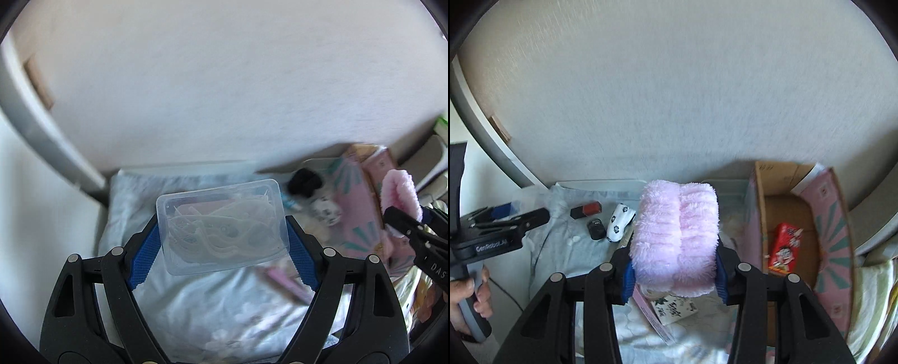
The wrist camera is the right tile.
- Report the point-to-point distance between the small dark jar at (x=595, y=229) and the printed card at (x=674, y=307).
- 21.2 cm
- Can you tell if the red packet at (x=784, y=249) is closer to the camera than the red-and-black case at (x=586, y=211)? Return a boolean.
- True
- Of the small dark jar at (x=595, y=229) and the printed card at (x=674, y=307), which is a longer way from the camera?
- The small dark jar
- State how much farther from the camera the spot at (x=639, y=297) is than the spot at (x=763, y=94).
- 8.1 cm
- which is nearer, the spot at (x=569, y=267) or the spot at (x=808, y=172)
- The spot at (x=808, y=172)
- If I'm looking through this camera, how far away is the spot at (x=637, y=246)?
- 8.9 cm
